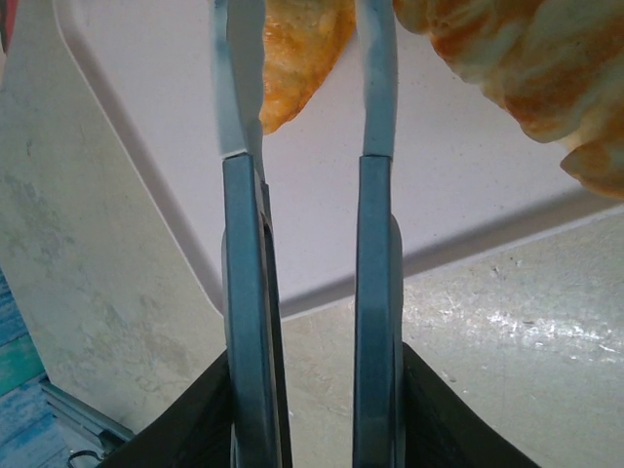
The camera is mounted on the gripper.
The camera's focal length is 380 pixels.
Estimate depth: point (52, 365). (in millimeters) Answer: Approximately 600 mm.
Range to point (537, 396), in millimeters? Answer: Roughly 176 mm from the viewpoint.
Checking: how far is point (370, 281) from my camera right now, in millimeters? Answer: Estimated at 76 mm.
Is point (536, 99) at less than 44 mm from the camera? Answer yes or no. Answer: No.
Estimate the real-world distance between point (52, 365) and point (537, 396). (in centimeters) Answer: I get 68.3 cm.
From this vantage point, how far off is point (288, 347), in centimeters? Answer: It's about 26.3 cm away.
